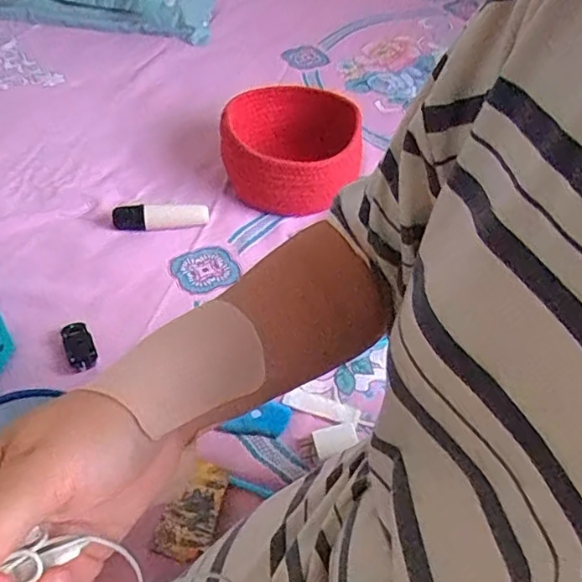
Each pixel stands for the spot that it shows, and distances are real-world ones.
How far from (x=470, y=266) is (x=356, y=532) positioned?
19.0 cm

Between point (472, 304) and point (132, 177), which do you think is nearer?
point (472, 304)

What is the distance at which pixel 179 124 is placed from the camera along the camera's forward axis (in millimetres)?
1002

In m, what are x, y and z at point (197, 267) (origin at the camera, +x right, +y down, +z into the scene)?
(-0.127, -0.031, 0.778)

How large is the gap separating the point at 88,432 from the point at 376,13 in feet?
4.205

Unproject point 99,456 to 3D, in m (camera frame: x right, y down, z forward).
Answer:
(-0.070, 0.060, 0.209)

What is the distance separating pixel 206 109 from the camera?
40.56 inches

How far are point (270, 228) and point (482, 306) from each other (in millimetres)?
592

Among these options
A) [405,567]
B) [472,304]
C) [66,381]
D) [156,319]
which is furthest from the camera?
[156,319]

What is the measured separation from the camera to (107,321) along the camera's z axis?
2.316ft

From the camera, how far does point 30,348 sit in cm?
67.5

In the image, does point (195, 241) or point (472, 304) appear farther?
point (195, 241)

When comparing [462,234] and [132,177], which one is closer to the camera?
[462,234]

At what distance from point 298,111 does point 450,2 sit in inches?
24.14

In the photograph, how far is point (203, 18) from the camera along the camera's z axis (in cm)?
121.2

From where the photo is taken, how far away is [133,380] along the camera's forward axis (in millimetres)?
241

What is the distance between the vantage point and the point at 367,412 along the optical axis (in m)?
0.636

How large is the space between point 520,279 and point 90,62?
3.591 feet

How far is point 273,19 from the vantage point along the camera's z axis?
1.244 metres

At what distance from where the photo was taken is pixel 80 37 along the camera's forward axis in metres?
1.185

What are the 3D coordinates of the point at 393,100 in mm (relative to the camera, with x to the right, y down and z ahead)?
(188, -349, 1049)

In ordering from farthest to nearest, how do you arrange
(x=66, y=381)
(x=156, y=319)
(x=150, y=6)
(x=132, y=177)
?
1. (x=150, y=6)
2. (x=132, y=177)
3. (x=156, y=319)
4. (x=66, y=381)

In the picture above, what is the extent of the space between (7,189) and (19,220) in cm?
8.2
